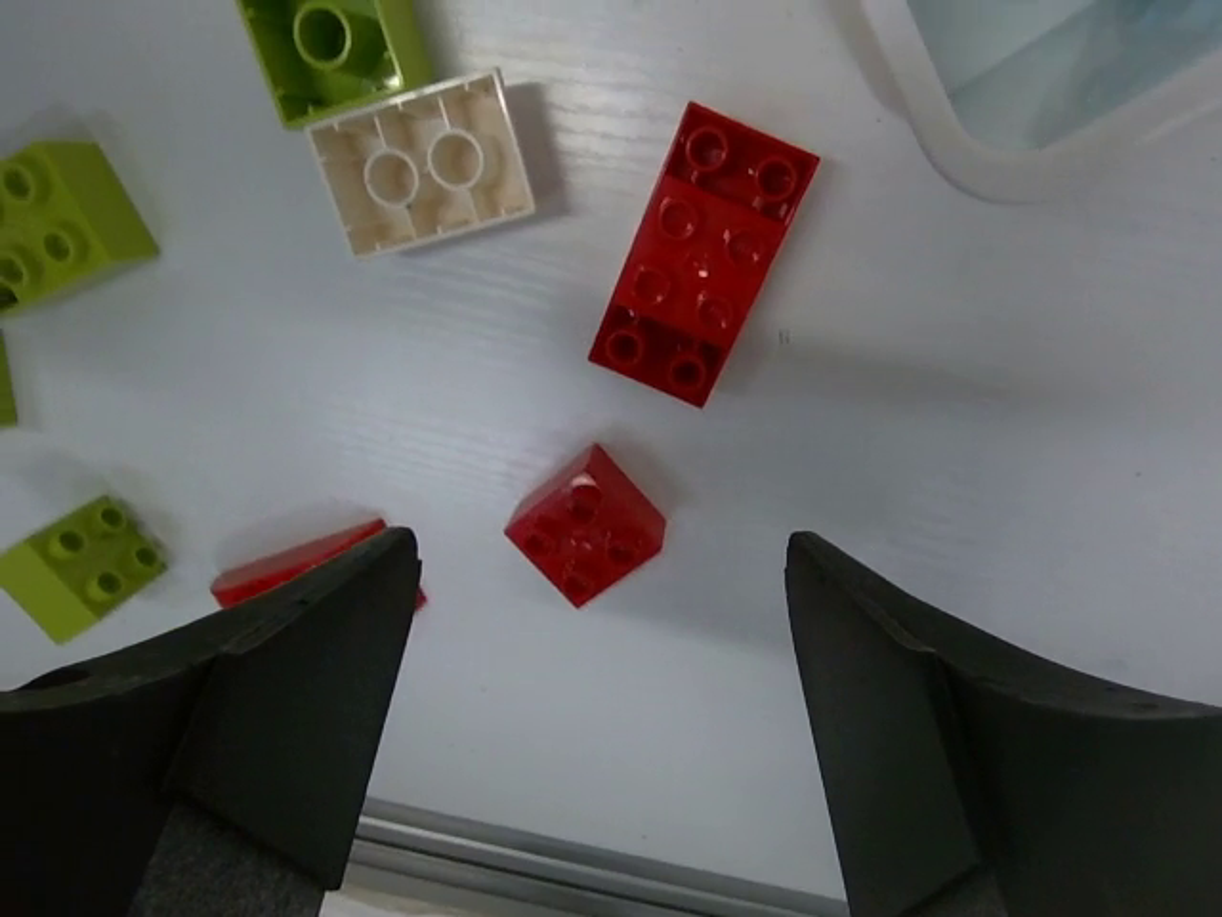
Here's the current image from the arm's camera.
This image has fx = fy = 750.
Input: How wide should I open the fingers to get around the red lego at [587, 526], in inches?
Output: 1.4 in
Input: Tell me how far into the scene the red lego at [587, 526] sits, measured from the camera. Use inches.
Output: 7.8 in
Input: Along the viewing direction, how far away is the green lego at [79, 568], in inches?
Output: 8.6 in
